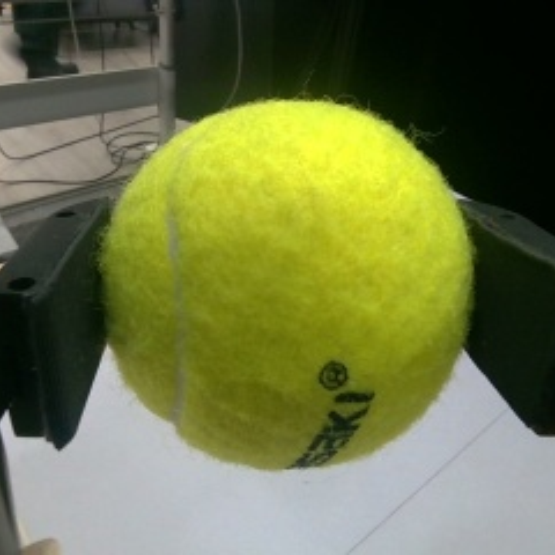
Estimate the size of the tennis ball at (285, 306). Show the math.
True span ≈ 6.5 cm
Edge pixels: (285, 102), (285, 468)
Apparent span = 468 - 102 = 366 px
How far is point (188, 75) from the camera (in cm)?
211.0
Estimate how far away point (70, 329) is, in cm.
8.4
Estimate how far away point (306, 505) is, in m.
0.30
